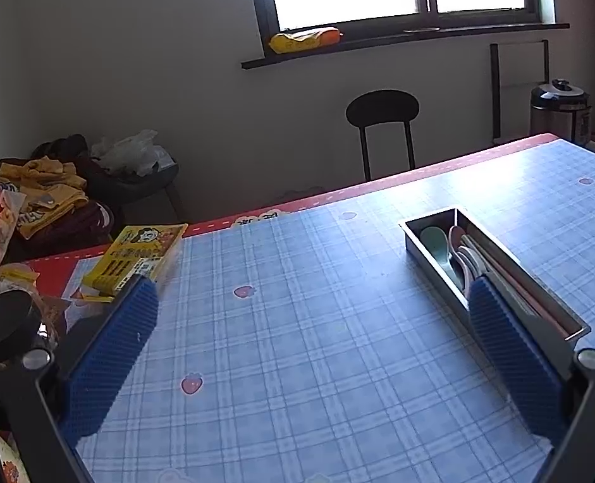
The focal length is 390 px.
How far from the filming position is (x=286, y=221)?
26.17 inches

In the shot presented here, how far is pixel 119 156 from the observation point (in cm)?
106.5

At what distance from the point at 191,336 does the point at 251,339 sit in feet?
0.26

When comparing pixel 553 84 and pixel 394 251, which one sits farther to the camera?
pixel 553 84

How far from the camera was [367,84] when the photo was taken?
1341 mm

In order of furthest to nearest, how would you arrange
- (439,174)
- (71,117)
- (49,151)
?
(71,117) → (49,151) → (439,174)

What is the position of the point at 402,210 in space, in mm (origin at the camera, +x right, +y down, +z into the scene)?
(173, -49, 627)

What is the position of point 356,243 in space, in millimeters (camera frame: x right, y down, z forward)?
(87, 4, 572)

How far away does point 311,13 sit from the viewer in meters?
1.29

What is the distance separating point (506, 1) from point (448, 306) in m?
1.75

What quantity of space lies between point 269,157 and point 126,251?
35.79 inches

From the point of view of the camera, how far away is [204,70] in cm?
121.6

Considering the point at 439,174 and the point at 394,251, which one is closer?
the point at 394,251

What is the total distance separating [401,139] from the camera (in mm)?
1437

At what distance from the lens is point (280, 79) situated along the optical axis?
1.28m

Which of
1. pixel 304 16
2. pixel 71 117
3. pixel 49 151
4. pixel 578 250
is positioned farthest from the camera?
pixel 304 16

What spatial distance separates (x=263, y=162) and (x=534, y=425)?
139.1 cm

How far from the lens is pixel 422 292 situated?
1.502 feet

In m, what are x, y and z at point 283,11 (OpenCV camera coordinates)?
(-0.060, -0.848, 1.269)

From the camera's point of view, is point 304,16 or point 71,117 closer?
point 71,117

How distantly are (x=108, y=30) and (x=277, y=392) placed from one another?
1.27 metres

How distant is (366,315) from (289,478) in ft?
0.70

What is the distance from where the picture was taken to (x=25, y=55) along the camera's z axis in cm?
101.0
